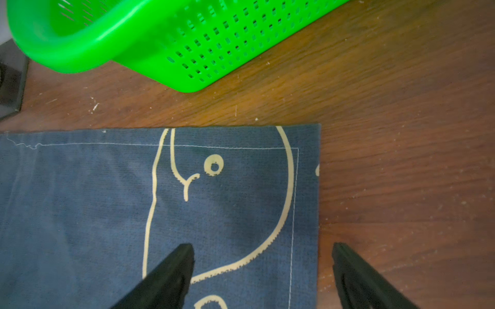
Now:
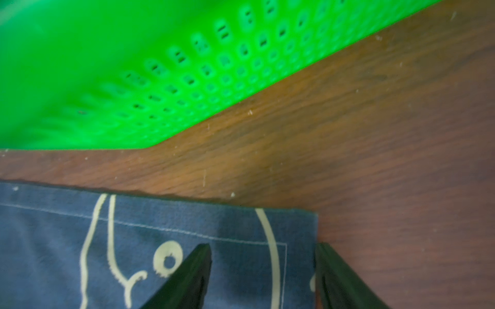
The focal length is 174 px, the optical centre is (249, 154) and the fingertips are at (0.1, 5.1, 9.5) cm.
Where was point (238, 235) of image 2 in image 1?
[263, 145]
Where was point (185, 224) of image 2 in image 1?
[225, 142]
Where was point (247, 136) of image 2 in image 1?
[266, 79]
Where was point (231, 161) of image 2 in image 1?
[255, 97]
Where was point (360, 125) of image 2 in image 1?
[348, 62]
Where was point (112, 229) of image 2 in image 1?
[173, 150]
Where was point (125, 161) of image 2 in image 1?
[178, 106]
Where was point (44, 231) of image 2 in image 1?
[125, 157]
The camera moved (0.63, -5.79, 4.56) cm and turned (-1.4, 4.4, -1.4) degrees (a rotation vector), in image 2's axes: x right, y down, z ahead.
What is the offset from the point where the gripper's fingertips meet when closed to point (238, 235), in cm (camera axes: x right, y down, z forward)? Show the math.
Match in image 1: (263, 145)
Lens distortion: small
With the camera's turn undone = (263, 145) rotated by (1.4, -4.4, 1.4) degrees = (250, 141)
Shift in y = 141 − 235 = -94 px
Pixels from centre = 141 − 154 = -13 px
Depth = (focal length × move down − pixels from centre × move ahead) ÷ shift = (174 × (-5.79) − (-13) × 4.56) ÷ (-94) = (-1007.46 − (-59.28)) ÷ (-94) = -948.18 ÷ (-94) = 10.1 cm
Right of the camera ≈ -0.6 cm
Down from the camera ≈ 4.4 cm
From the fingertips = (right, down, depth) − fingertips = (-0.6, 4.4, 10.1) − (0.1, 5.1, 9.5) = (-0.7, -0.7, 0.6) cm
Is that point where the fingertips would close? maybe
